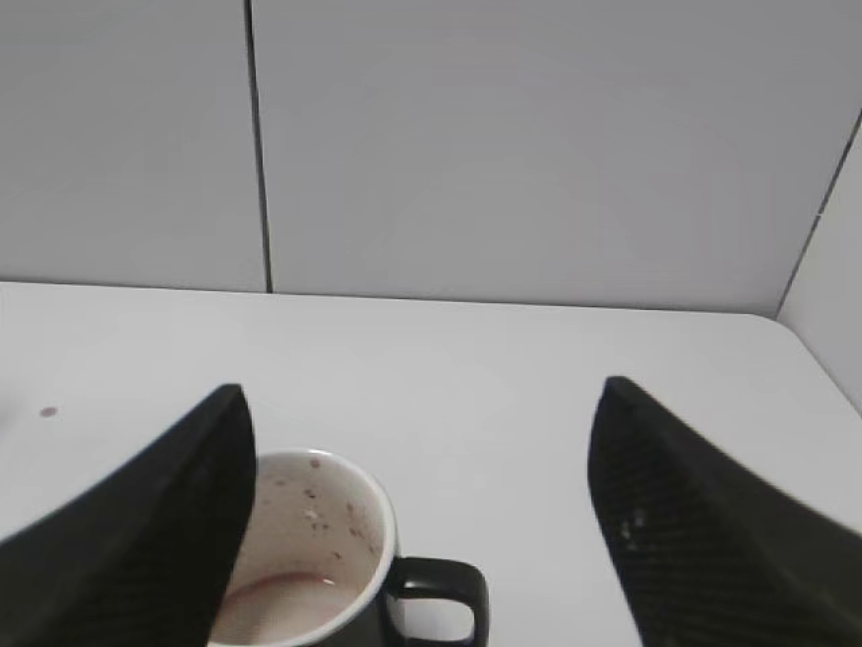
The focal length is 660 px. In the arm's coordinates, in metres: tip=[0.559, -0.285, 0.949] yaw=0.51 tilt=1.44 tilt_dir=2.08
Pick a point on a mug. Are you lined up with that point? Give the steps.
Mug: at (321, 578)
Where the gripper would land if lowered straight down: below the picture
Offset right in the picture ≈ -0.041 m
Offset up in the picture ≈ 0.091 m
Picture right, in the arm's axes = (cos(yaw), sin(yaw)) = (cos(0.51), sin(0.51)) = (0.873, 0.488)
Picture up, in the arm's axes = (-sin(yaw), cos(yaw)) = (-0.488, 0.873)
Move = offset right × picture right + offset up × picture up = -0.041 × (0.873, 0.488) + 0.091 × (-0.488, 0.873) = (-0.080, 0.059) m
Target = tip + move = (0.559, -0.285) + (-0.080, 0.059) = (0.479, -0.226) m
Length of the move = √((-0.080)² + 0.059²) = 0.099 m
Lined up (within 0.02 m)? 0.099 ≥ 0.02, so no
